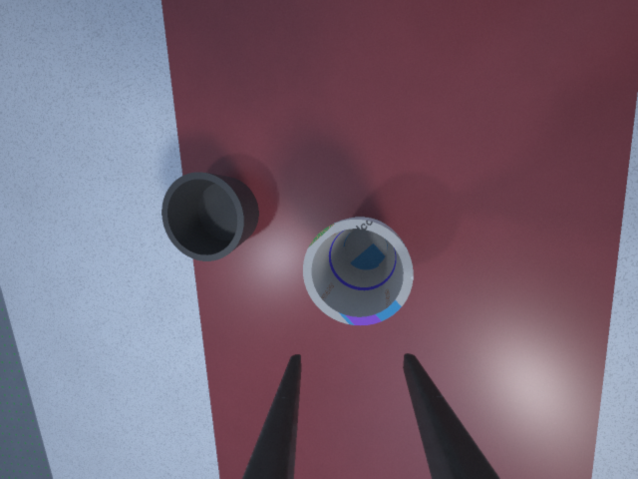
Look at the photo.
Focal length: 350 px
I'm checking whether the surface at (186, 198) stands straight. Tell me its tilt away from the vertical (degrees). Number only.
6
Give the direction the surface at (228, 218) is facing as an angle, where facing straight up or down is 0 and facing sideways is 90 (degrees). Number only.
0
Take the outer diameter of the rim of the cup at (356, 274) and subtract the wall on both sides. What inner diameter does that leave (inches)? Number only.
1.8
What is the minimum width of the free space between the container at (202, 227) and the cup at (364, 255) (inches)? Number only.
1.9
